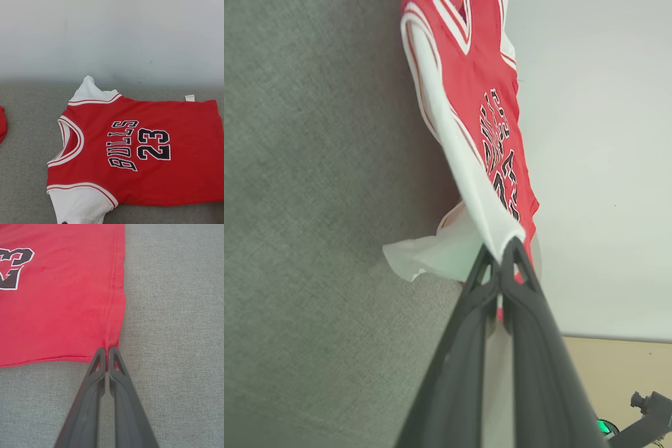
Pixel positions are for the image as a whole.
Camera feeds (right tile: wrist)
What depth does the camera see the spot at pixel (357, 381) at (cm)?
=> Its depth is about 21.1cm.
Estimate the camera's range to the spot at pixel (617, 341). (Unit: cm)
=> Somewhere near 120.6cm.
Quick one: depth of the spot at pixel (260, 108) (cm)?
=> I'd estimate 15.2cm.
